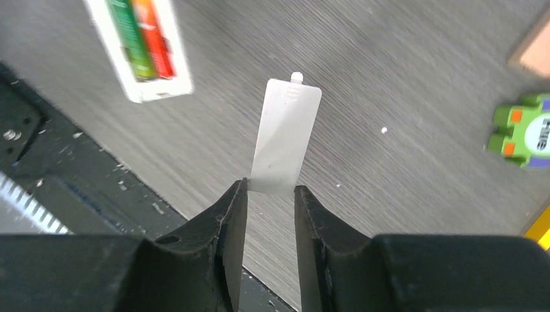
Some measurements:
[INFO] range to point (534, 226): 9 in
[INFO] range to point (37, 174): 12 in
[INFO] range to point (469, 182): 9 in
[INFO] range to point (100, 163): 11 in
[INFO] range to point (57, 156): 11 in
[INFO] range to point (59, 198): 12 in
